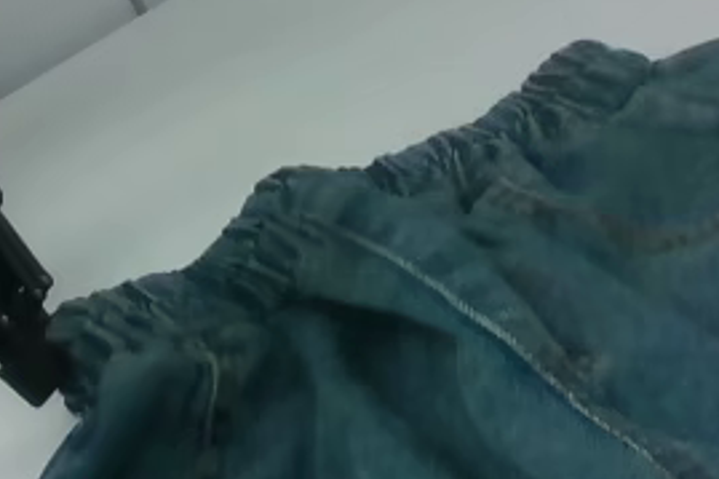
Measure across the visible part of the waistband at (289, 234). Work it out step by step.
True size ≈ 22.6 cm
Edge pixels: (68, 351), (634, 54)
Size in the image = √((634 - 68)² + (351 - 54)²) = 639 px
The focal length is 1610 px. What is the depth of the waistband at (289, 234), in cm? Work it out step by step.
Distance = focal length · true size / size in the image = 1610 · 22.6 / 639 = 56.9 cm
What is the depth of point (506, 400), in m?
0.437
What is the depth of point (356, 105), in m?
0.669
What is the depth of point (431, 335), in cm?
48.7
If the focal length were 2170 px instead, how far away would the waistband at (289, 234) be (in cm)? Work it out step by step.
Distance = focal length · true size / size in the image = 2170 · 22.6 / 639 = 76.7 cm
